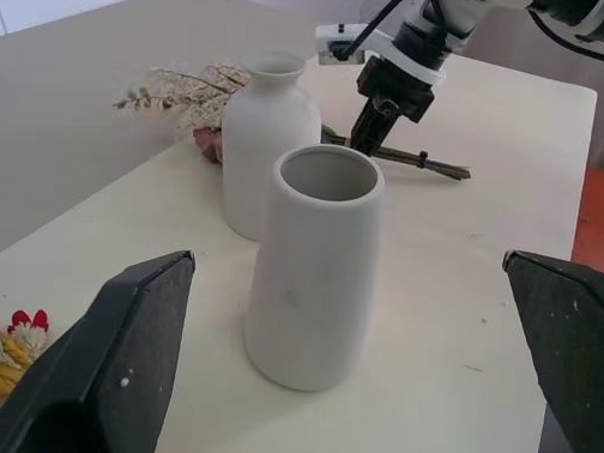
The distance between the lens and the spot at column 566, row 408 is 8 centimetres.
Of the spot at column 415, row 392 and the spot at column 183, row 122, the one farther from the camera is the spot at column 183, row 122.
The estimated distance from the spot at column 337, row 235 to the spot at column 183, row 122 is 33 centimetres.
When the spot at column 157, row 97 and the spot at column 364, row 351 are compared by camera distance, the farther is the spot at column 157, row 97.
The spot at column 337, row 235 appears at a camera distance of 23 centimetres.
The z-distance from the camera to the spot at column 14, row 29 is 68 centimetres.
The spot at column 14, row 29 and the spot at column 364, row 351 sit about 70 centimetres from each other.
